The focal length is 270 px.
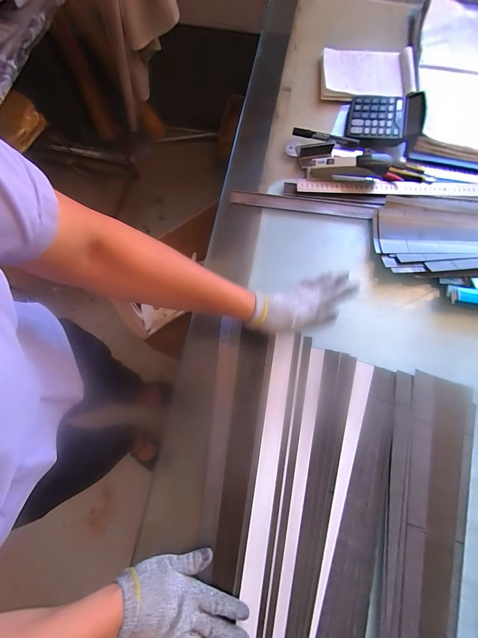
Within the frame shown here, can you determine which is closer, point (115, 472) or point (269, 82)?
point (269, 82)

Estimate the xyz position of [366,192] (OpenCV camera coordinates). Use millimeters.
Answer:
(261, -258, 555)

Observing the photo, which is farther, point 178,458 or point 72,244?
point 178,458

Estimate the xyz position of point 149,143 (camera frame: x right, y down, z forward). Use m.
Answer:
(-0.513, -1.005, 1.551)

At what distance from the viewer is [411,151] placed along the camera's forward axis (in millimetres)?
585

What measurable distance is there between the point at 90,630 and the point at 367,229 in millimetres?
704

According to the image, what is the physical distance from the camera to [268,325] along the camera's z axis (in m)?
0.388

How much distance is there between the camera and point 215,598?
0.361m

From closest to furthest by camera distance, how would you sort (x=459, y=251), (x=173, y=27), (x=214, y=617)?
(x=214, y=617), (x=459, y=251), (x=173, y=27)

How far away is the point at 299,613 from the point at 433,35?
1.277 meters

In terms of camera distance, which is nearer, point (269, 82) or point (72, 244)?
point (72, 244)

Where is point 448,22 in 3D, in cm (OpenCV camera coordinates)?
(55.2, -77.8, 71.3)

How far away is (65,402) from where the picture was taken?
38.0 centimetres

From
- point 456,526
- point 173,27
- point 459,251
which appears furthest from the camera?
point 173,27

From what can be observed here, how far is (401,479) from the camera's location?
1.358 ft

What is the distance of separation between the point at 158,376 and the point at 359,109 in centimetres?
118.5

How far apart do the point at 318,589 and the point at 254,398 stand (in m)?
0.261

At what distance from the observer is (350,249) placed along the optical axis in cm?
52.5

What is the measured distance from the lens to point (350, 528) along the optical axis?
389 millimetres

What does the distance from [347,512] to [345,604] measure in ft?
0.355

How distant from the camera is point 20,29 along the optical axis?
0.740 meters

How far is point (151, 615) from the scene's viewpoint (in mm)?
334

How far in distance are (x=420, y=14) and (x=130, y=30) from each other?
39.98 inches
